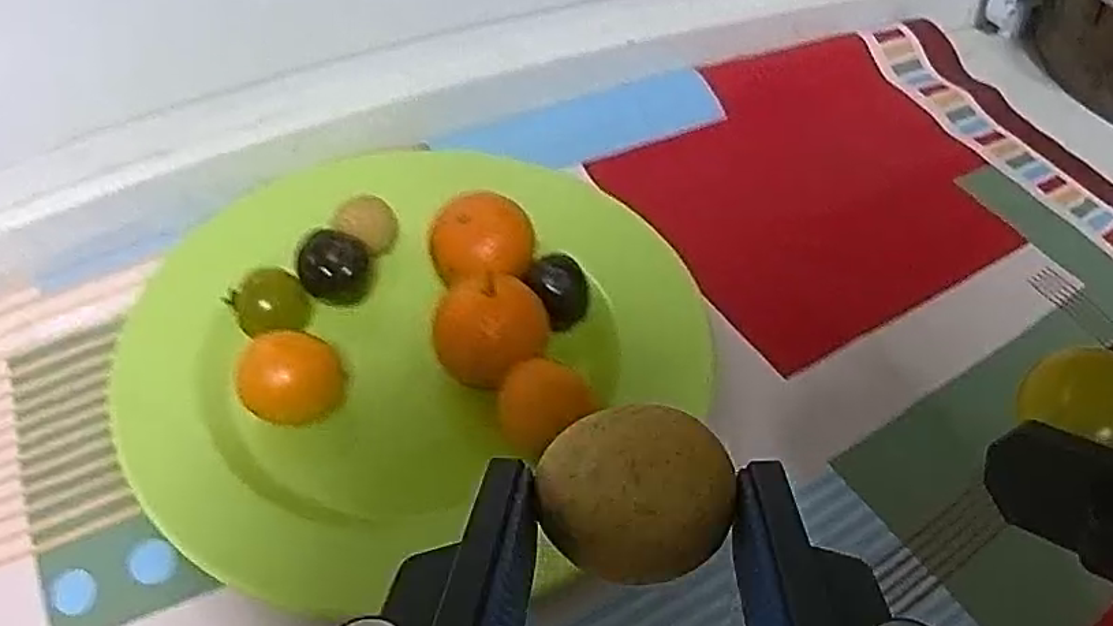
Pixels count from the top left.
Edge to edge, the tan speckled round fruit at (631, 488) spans 2.7 cm.
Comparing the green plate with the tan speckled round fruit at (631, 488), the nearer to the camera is the tan speckled round fruit.
